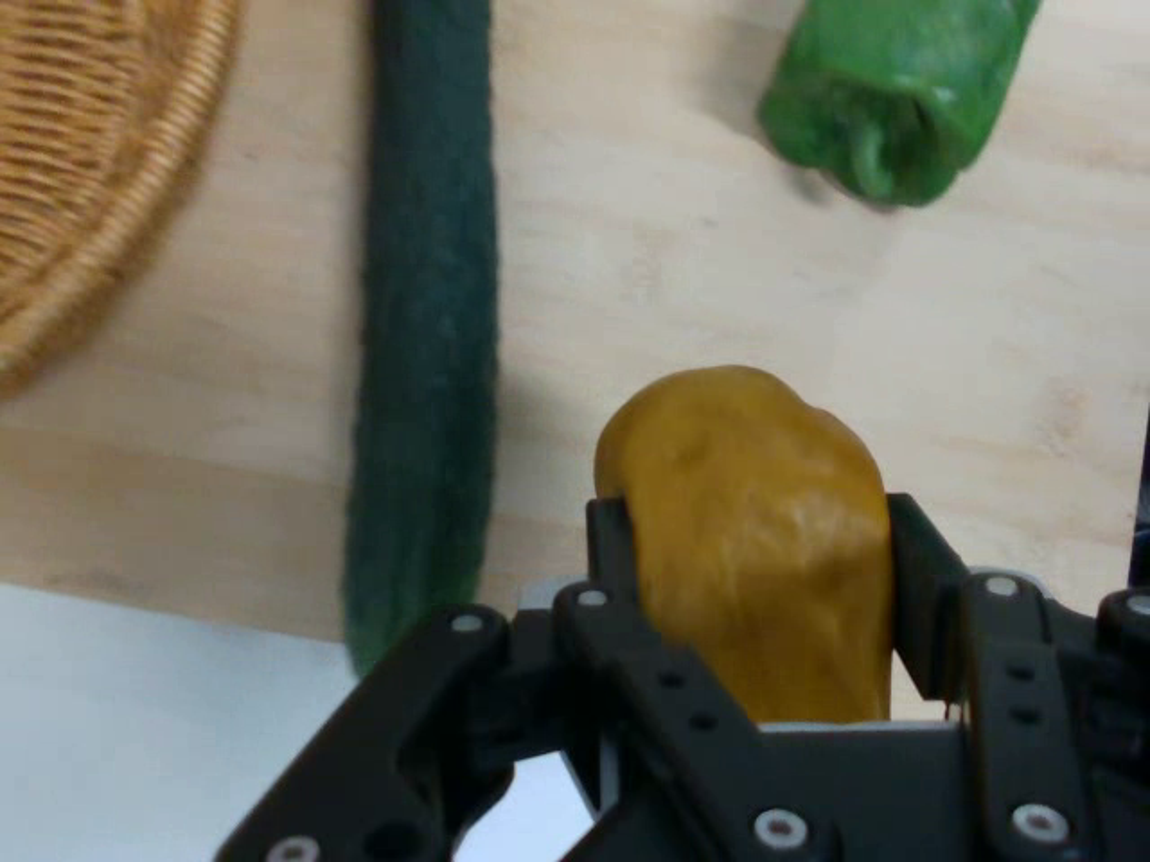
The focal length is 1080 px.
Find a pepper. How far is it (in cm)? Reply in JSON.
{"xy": [893, 81], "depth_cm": 28.1}
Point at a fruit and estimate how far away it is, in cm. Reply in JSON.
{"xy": [764, 541], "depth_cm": 16.7}
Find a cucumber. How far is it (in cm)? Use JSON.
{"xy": [426, 343], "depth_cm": 29.3}
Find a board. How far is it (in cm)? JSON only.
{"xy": [719, 272], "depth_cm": 33.7}
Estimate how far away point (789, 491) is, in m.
0.17
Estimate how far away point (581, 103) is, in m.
0.34
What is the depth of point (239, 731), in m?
0.35
